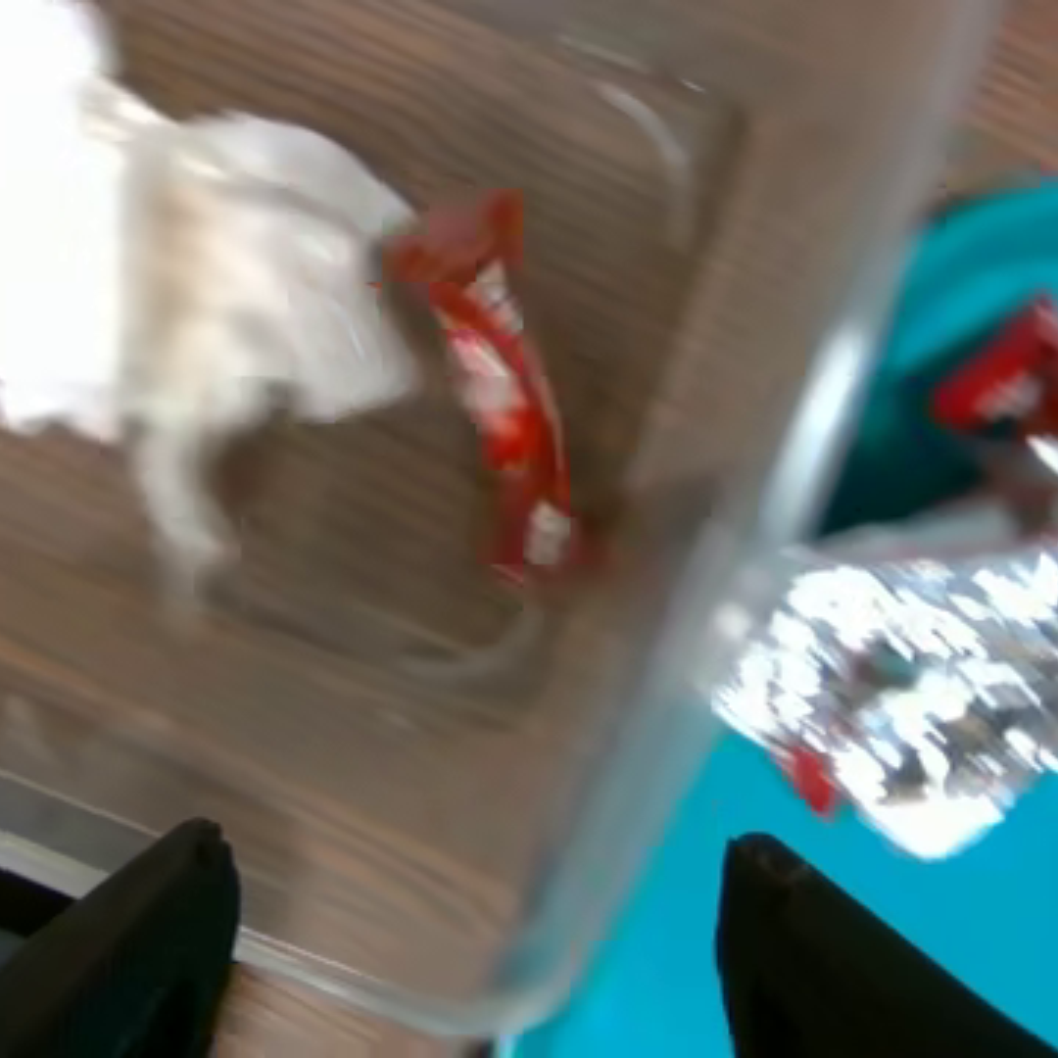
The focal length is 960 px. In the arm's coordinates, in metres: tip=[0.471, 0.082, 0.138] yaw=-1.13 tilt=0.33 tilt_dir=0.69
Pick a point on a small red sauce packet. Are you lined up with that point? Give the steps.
Small red sauce packet: at (454, 254)
Going straight down, the gripper lands at: (526, 591)
Gap right in the picture ≈ -0.017 m
Gap up in the picture ≈ 0.080 m
Picture right, in the arm's axes = (cos(yaw), sin(yaw)) = (cos(-1.13), sin(-1.13)) = (0.427, -0.904)
Picture up, in the arm's axes = (-sin(yaw), cos(yaw)) = (0.904, 0.427)
Move = gap right × picture right + gap up × picture up = -0.017 × (0.427, -0.904) + 0.080 × (0.904, 0.427) = (0.065, 0.050) m
New position = tip + move = (0.471, 0.082) + (0.065, 0.050) = (0.536, 0.132) m
Distance to move = √(0.065² + 0.050²) = 0.082 m
Lined up (within 0.02 m)? 0.082 ≥ 0.02, so no
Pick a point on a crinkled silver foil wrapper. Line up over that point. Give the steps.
Crinkled silver foil wrapper: at (950, 648)
Going straight down, the gripper lands at: (526, 591)
Gap right in the picture ≈ 0.087 m
Gap up in the picture ≈ -0.001 m
Picture right, in the arm's axes = (cos(yaw), sin(yaw)) = (cos(-1.13), sin(-1.13)) = (0.427, -0.904)
Picture up, in the arm's axes = (-sin(yaw), cos(yaw)) = (0.904, 0.427)
Move = gap right × picture right + gap up × picture up = 0.087 × (0.427, -0.904) + (-0.001) × (0.904, 0.427) = (0.036, -0.079) m
New position = tip + move = (0.471, 0.082) + (0.036, -0.079) = (0.507, 0.003) m
Distance to move = √(0.036² + (-0.079)²) = 0.087 m
Lined up before the move (within 0.02 m)? 0.087 ≥ 0.02, so no
